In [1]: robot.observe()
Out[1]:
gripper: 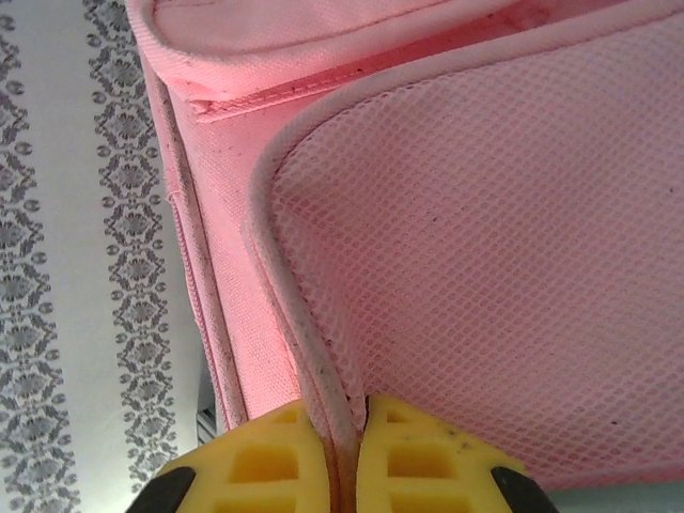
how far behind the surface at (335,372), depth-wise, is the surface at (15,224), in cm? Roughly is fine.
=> Close to 38 cm.
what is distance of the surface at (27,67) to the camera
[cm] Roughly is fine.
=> I'd estimate 43 cm.
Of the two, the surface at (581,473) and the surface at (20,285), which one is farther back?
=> It's the surface at (20,285).
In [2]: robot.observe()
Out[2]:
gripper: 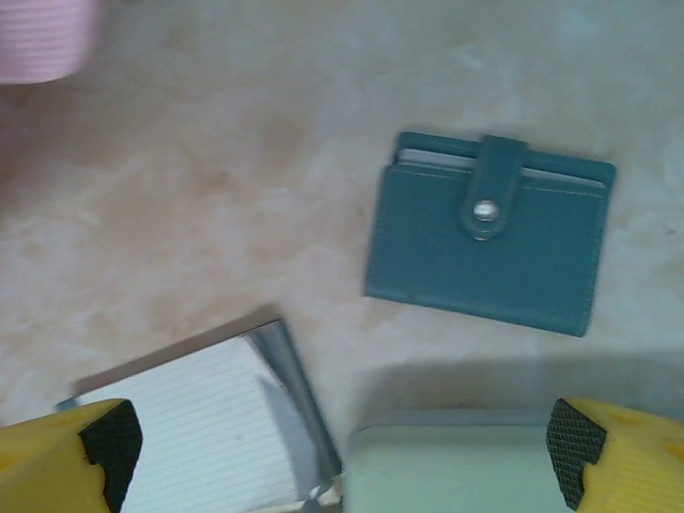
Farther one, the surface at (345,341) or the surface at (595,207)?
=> The surface at (345,341) sits farther back.
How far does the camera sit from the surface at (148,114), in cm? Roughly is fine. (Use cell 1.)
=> It's about 52 cm away.
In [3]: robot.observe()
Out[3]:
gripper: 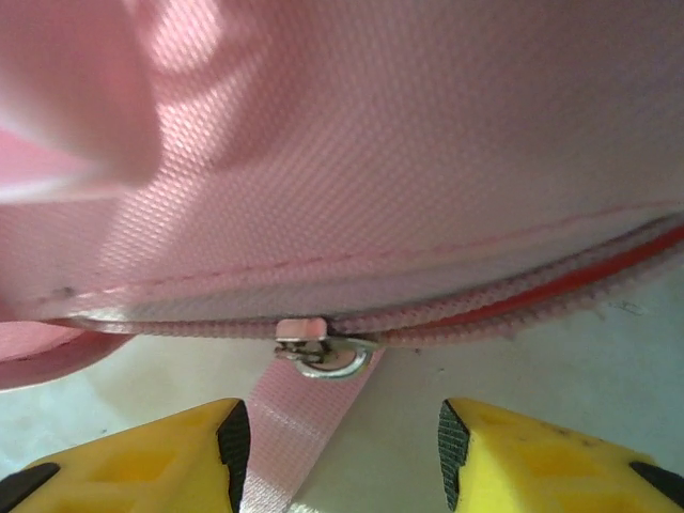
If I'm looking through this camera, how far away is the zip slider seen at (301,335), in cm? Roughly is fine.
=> It's roughly 9 cm from the lens.
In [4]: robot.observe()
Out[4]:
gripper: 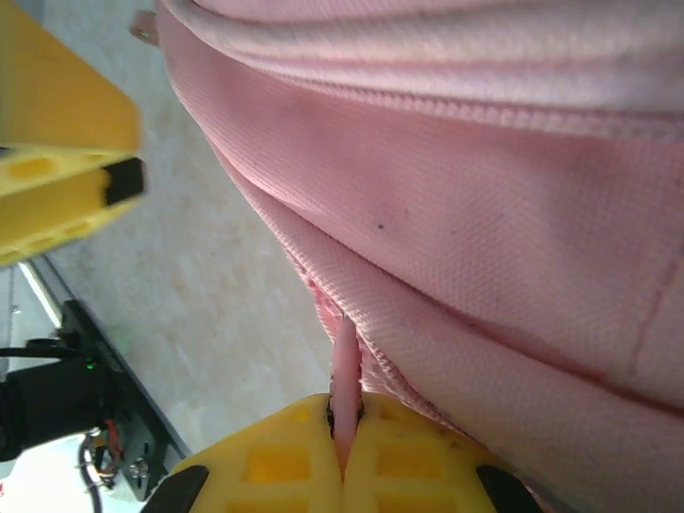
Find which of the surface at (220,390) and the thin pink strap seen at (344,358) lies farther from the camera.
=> The surface at (220,390) is more distant.
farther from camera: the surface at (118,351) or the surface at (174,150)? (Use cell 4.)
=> The surface at (118,351), I'd say.
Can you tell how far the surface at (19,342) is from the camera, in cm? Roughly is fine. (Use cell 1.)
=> It's 48 cm away.
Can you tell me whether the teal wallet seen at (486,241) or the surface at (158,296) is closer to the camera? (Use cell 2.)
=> I'd say the teal wallet seen at (486,241).
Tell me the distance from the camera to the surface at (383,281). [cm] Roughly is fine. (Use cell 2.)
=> The surface at (383,281) sits about 21 cm away.
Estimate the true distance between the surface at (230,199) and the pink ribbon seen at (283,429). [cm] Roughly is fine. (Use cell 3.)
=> Straight line: 7 cm.
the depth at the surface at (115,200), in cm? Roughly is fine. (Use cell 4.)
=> 15 cm.
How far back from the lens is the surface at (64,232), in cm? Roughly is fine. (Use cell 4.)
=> Close to 15 cm.
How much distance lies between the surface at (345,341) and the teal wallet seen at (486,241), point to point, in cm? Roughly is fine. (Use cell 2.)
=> Close to 9 cm.
